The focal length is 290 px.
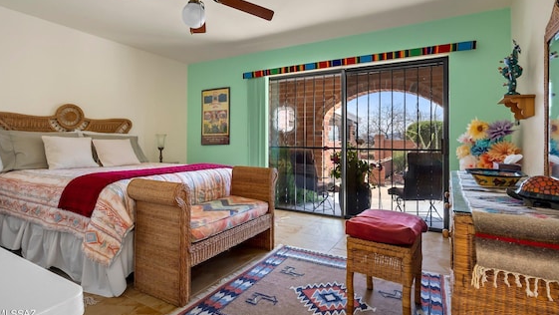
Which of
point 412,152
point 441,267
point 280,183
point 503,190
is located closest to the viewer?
point 503,190

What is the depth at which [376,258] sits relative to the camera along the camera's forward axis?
159 centimetres

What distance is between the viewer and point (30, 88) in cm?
327

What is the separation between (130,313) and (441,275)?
7.33 ft

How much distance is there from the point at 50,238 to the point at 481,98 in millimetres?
4308

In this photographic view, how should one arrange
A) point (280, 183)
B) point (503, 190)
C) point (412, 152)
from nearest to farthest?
point (503, 190), point (412, 152), point (280, 183)

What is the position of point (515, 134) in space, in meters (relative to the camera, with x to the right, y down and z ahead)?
(2.13, -0.21, 2.58)

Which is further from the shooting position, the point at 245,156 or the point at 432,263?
the point at 245,156

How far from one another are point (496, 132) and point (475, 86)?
1.17 m

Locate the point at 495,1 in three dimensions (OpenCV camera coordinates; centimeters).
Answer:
(213, -154, 278)

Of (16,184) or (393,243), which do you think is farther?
(16,184)

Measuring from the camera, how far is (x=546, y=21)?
1.69 metres

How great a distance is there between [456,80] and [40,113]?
4.79 m

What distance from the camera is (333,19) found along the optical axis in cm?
323

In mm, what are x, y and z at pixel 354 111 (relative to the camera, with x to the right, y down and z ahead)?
(1004, -625, 3840)

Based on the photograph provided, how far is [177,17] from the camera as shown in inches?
126

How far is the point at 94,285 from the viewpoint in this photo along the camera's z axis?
80.9 inches

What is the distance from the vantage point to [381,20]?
3243mm

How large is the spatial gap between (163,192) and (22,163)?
220 centimetres

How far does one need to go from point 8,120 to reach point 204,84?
103 inches

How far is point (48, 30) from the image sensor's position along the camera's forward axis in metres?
3.36

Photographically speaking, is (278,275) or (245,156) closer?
(278,275)

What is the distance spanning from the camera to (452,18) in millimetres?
3132
